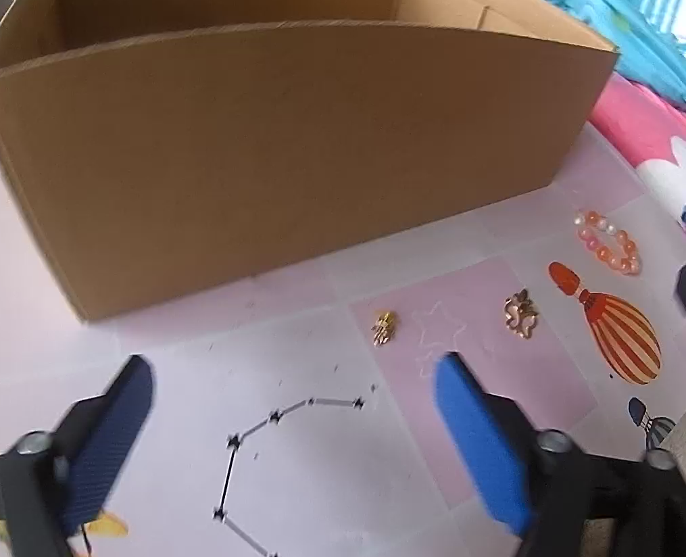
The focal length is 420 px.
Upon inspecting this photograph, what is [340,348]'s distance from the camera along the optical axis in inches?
6.68

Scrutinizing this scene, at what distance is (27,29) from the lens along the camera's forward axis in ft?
0.36

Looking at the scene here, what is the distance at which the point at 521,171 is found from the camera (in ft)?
0.74

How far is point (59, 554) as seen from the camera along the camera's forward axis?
39 mm

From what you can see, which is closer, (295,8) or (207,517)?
(207,517)

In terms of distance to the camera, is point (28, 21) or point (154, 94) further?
point (28, 21)

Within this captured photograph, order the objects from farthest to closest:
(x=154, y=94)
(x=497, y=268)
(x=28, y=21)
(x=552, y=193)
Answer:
(x=552, y=193)
(x=497, y=268)
(x=28, y=21)
(x=154, y=94)

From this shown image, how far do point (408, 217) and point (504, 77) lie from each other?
83 millimetres

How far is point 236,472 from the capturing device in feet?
0.43

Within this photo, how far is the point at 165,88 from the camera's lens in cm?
8.9

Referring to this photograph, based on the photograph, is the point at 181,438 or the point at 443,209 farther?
the point at 443,209

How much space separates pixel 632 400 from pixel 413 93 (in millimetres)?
191

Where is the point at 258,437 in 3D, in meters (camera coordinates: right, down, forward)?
(-0.030, 0.058, 0.142)

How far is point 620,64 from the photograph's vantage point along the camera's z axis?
45.2 cm

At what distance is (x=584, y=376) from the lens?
0.18 meters

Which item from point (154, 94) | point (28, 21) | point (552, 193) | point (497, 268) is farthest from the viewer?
point (552, 193)

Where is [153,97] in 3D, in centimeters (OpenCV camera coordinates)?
(-4.7, -4.5, 8.9)

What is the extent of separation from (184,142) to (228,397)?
93mm

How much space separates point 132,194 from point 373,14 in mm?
309

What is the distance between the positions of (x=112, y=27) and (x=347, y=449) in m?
0.30

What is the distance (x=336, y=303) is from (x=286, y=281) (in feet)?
0.08

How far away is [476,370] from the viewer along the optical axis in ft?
0.57

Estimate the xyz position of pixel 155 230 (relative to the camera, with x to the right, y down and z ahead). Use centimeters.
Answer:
(-6.2, -1.6, 12.9)
